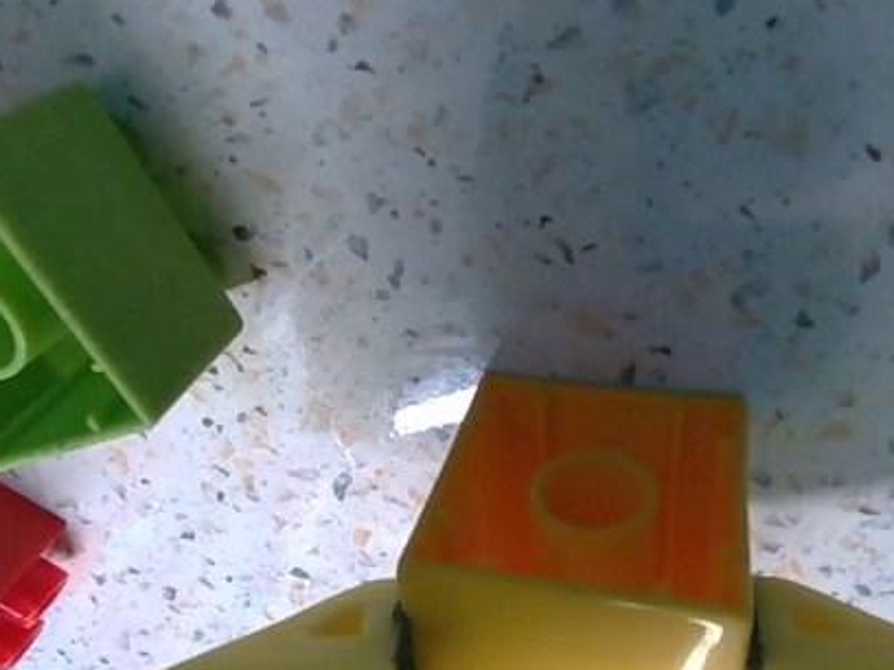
Q: Suppose the small yellow brick at pixel (577, 590) was accidentally set down in the small green brick at pixel (18, 281)'s spot. To return it, should it go left or right in this view?
A: Right
Q: After rotating the image 360 degrees, does the small green brick at pixel (18, 281) appear to the left of the small yellow brick at pixel (577, 590)?
A: Yes
